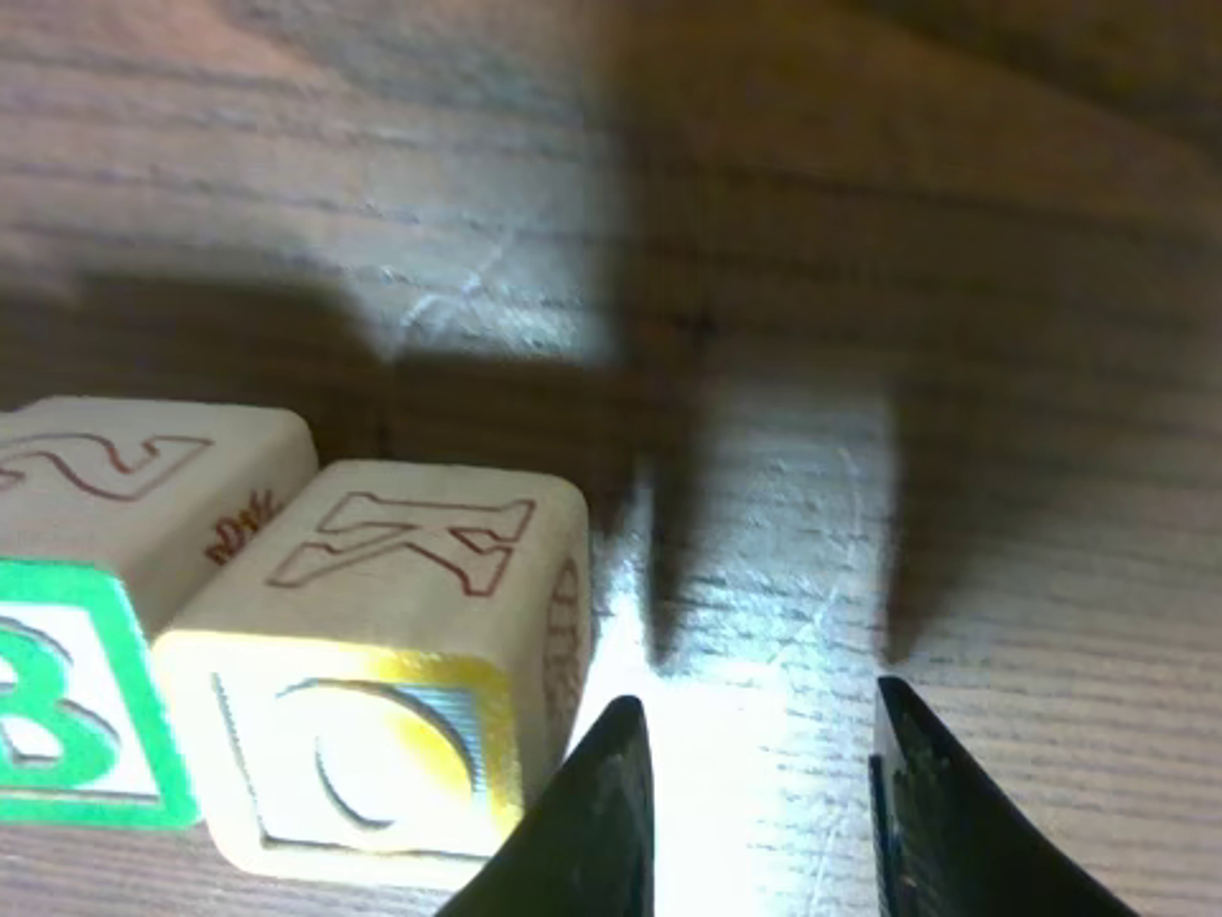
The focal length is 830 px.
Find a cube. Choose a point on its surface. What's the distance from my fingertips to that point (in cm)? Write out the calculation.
Where the fingertips would meet: at (735, 758), depth ≈ 9.5 cm
Cube: at (103, 495), depth ≈ 7.2 cm
Forward = object depth - fingertip depth = 7.2 - 9.5 = -2.3 cm
Right of the fingertips ≈ -5.6 cm
Down from the fingertips ≈ -3.1 cm
Total distance = √(forward² + right² + down²) = √((-2.3)² + (-5.6)² + (-3.1)²) = 6.8 cm
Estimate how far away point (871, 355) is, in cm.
8.5
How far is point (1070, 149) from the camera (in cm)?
7.6
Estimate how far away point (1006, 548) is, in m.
0.095
